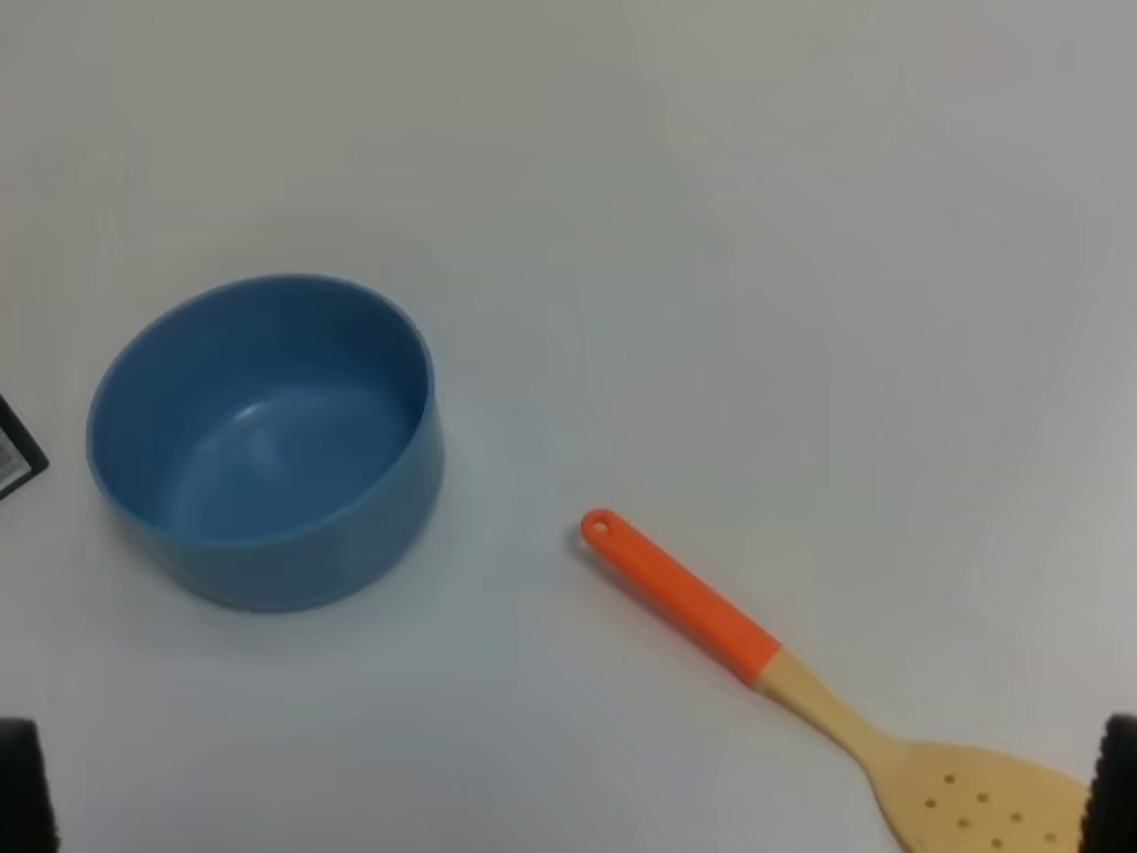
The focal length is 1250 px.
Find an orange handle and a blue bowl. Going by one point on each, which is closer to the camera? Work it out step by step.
Orange handle: at (686, 598), depth ~ 39.8 cm
Blue bowl: at (266, 437), depth ~ 46.6 cm
Depths: 39.8 < 46.6
Closer to the camera: orange handle
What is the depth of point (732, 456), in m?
0.45
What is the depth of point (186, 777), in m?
0.39
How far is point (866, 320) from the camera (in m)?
0.48
